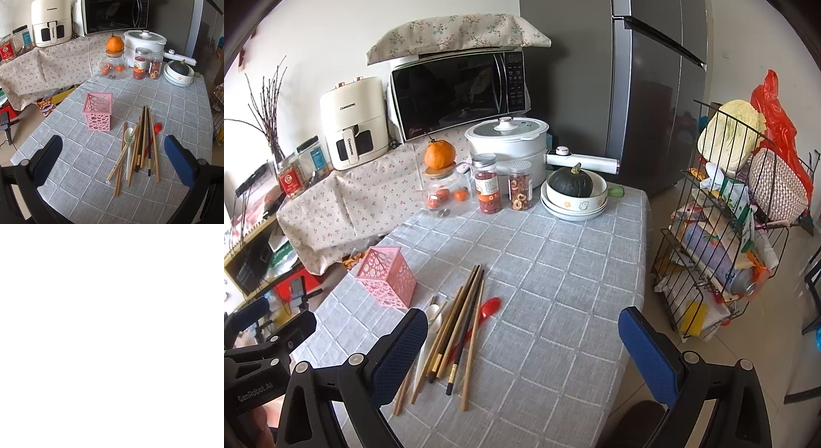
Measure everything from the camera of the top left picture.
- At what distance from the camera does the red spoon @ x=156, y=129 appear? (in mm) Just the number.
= 381
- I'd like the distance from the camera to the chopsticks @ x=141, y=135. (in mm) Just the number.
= 371
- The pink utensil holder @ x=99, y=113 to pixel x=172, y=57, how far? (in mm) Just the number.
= 533
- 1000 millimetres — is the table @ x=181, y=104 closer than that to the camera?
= Yes.
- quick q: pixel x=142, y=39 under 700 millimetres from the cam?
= Yes.
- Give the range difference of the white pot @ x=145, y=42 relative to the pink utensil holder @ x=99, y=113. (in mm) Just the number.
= 174
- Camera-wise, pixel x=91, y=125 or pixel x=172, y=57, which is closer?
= pixel x=91, y=125
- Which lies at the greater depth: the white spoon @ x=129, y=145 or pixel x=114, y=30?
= pixel x=114, y=30
